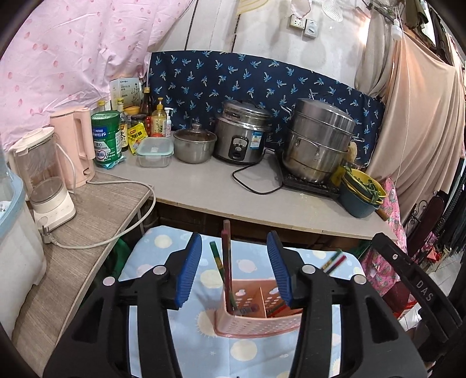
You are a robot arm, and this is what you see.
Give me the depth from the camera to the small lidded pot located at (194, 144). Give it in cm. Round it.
68
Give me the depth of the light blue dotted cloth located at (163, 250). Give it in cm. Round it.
41
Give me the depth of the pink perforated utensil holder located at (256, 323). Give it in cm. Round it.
20
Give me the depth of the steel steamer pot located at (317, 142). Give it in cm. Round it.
60
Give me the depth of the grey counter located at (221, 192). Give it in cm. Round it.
60
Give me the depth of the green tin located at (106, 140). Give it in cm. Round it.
51
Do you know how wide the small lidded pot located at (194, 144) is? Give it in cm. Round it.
17
